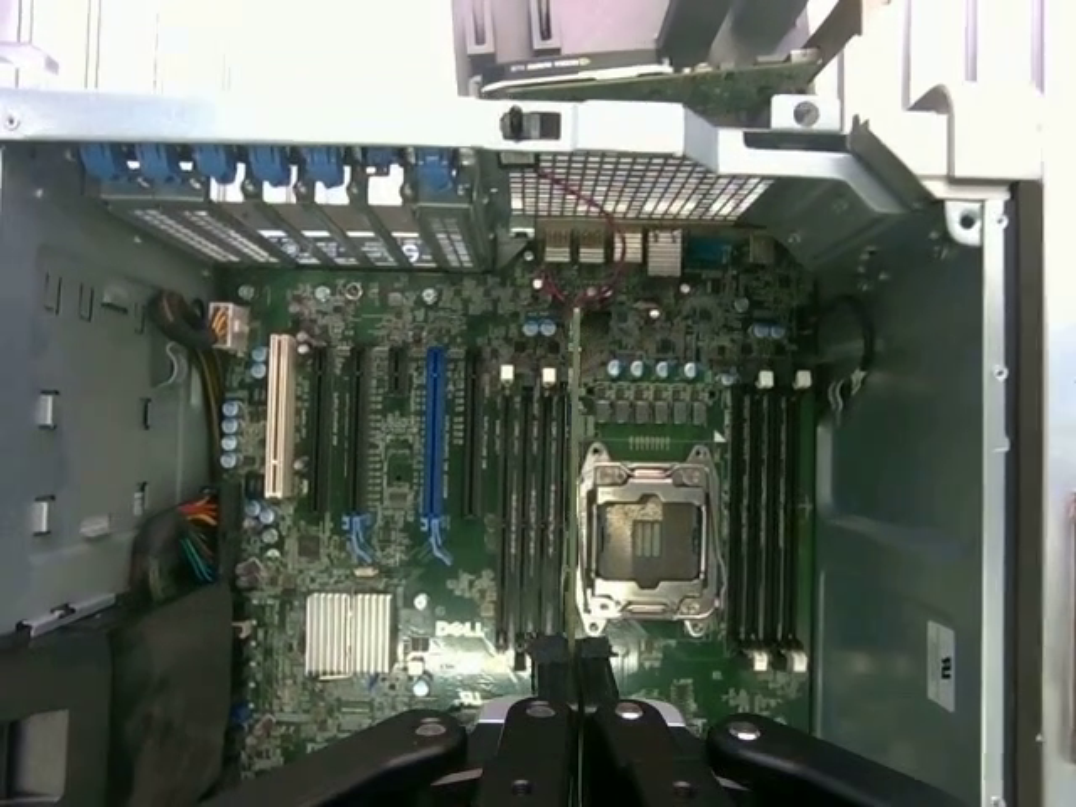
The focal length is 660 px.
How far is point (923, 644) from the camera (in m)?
0.248
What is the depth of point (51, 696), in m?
0.224
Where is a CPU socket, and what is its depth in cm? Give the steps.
Location: (648, 513)
Edge pixels: (649, 463), (649, 619)
Size in pixels = 619 − 463 = 156 px
True size ≈ 8.4 cm
Depth = focal length × true size ÷ size in pixels = 660 × 8.4 ÷ 156 = 35.5 cm
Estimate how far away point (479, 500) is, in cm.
35.5
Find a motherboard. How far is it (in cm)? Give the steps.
Location: (547, 444)
Edge pixels: (244, 512), (813, 479)
Size in pixels = √((813 − 244)² + (512 − 479)²) = 570 px
True size ≈ 30.6 cm
Depth = focal length × true size ÷ size in pixels = 660 × 30.6 ÷ 570 = 35.4 cm
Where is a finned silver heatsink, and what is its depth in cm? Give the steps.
Location: (348, 626)
Edge pixels: (306, 636), (390, 636)
Size in pixels = 390 − 306 = 84 px
True size ≈ 4.4 cm
Depth = focal length × true size ÷ size in pixels = 660 × 4.4 ÷ 84 = 34.6 cm
